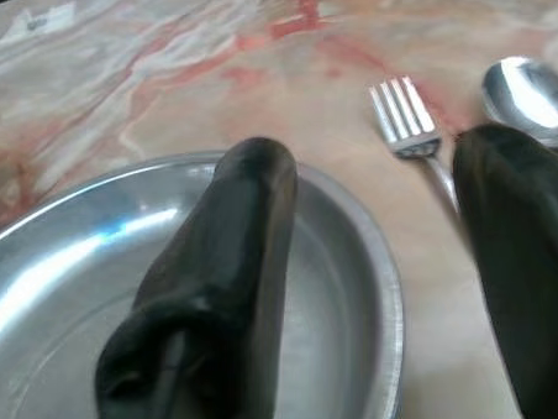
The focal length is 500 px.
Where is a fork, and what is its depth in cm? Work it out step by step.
Location: (404, 121)
Edge pixels: (398, 156), (439, 136)
Size in the image = sqrt((439 - 398)^2 + (156 - 136)^2) = 46 px
Actual size: about 2.2 cm
Distance from the camera = focal length * actual size / size in the image = 500 * 2.2 / 46 = 23.9 cm
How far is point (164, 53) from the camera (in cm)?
41.3
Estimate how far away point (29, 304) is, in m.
0.206
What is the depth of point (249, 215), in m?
0.070
